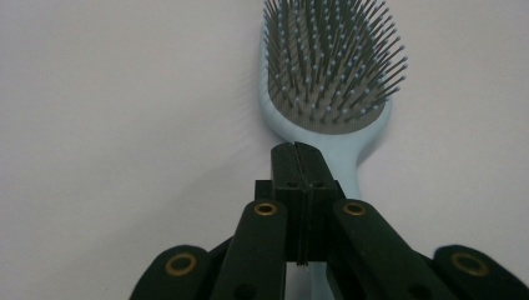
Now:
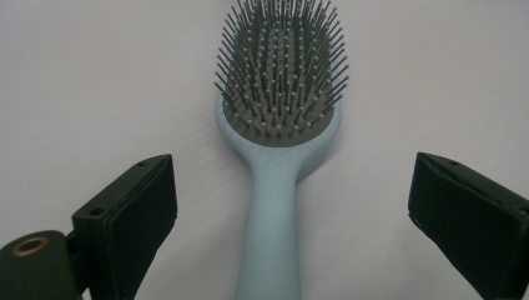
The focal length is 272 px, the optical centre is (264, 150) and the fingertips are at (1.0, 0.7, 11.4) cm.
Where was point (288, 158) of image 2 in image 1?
[347, 145]
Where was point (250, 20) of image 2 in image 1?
[279, 6]
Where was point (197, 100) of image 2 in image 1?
[225, 87]
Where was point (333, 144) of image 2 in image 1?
[383, 133]
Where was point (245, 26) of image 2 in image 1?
[275, 13]
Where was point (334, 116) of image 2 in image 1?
[385, 106]
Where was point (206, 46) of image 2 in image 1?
[229, 37]
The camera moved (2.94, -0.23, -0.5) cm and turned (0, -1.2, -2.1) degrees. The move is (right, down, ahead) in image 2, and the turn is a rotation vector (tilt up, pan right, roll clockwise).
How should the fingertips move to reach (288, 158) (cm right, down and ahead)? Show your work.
Match in image 1: (347, 145)
Lens distortion: small
With the camera's turn undone = (347, 145) rotated by (0, 1.2, 2.1) degrees = (353, 148)
Disparity in x = 353 - 288 = 65 px
Pixels from centre = 353 - 264 = 89 px
Depth = (focal length * move right - pixels from centre * move ahead) / disparity = (272 * 2.94 - 89 * (-0.5)) / 65 = (799.68 - (-44.5)) / 65 = 844.18 / 65 = 13.0 cm
Right of the camera = (x - centre x) * depth / focal length = (288 - 264) * 13.0 / 272 = 1.1 cm
Down from the camera = (y - centre y) * depth / focal length = (158 - 150) * 13.0 / 272 = 0.4 cm
From the fingertips = (right, down, depth) - fingertips = (1.1, 0.4, 13.0) - (1.0, 0.7, 11.4) = (0.1, -0.3, 1.6) cm
If I closed now, would that point be between the fingertips? no
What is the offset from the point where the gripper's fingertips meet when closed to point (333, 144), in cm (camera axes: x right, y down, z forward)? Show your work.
Match in image 1: (383, 133)
Lens distortion: small
With the camera's turn undone = (383, 133) rotated by (0, 1.2, 2.1) degrees = (390, 137)
Disparity in x = 390 - 333 = 57 px
Pixels from centre = 390 - 264 = 126 px
Depth = (focal length * move right - pixels from centre * move ahead) / disparity = (272 * 2.94 - 126 * (-0.5)) / 57 = (799.68 - (-63)) / 57 = 862.68 / 57 = 15.1 cm
Right of the camera = (x - centre x) * depth / focal length = (333 - 264) * 15.1 / 272 = 3.8 cm
Down from the camera = (y - centre y) * depth / focal length = (144 - 150) * 15.1 / 272 = -0.3 cm
From the fingertips = (right, down, depth) - fingertips = (3.8, -0.3, 15.1) - (1.0, 0.7, 11.4) = (2.8, -1.0, 3.7) cm
If I closed now, would that point be between the fingertips? no
